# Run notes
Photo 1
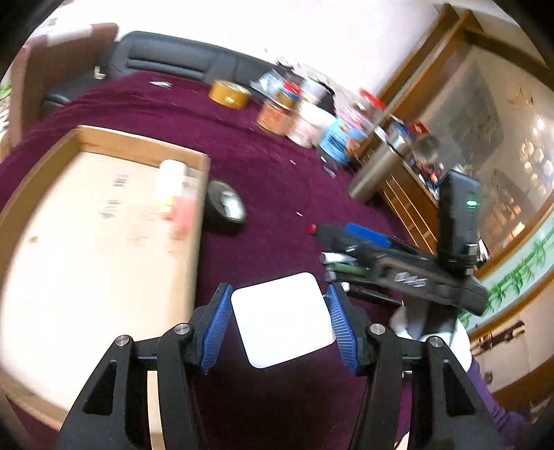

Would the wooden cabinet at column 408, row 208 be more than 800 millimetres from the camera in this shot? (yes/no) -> yes
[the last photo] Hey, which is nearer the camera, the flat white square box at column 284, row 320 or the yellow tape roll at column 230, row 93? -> the flat white square box
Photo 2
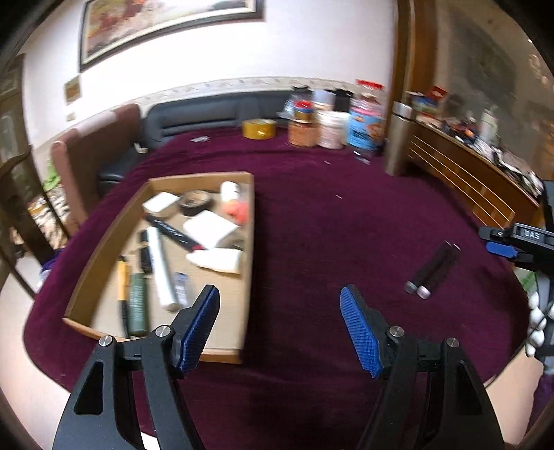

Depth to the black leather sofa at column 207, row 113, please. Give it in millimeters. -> about 1327 millimetres
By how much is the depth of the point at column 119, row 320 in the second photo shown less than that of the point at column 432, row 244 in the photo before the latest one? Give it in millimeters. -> 665 millimetres
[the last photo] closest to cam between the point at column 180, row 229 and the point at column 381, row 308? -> the point at column 381, row 308
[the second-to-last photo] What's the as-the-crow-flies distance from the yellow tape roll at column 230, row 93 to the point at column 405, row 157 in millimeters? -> about 462 millimetres
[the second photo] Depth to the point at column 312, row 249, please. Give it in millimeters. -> about 270 millimetres
